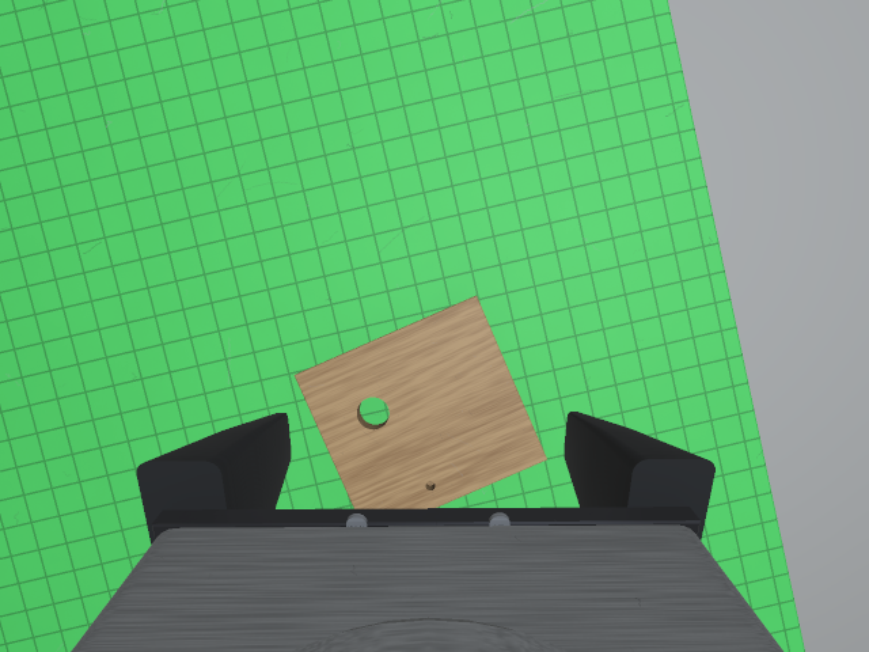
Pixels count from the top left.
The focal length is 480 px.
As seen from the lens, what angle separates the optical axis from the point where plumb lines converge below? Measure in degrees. 2°
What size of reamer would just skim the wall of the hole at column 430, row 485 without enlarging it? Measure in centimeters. 0.5 cm
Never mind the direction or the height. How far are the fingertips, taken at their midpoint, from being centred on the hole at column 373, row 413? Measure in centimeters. 3.1 cm
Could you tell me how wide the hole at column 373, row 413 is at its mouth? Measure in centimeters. 1.7 cm
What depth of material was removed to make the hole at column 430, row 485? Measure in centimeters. 0.7 cm
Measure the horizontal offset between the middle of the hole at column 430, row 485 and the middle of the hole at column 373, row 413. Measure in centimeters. 4.9 cm
